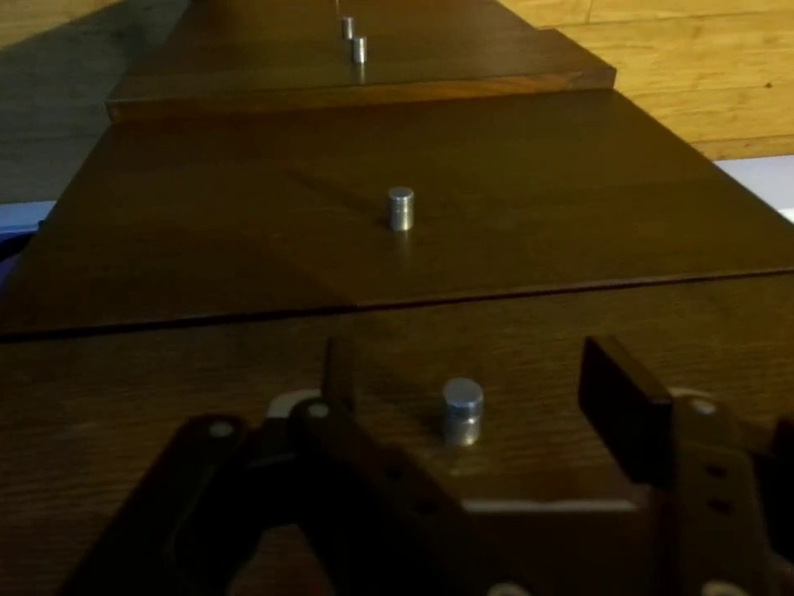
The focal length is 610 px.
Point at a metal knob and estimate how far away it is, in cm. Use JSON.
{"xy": [462, 391], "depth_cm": 17.2}
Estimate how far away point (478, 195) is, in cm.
30.2
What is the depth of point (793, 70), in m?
1.180
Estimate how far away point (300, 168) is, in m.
0.341
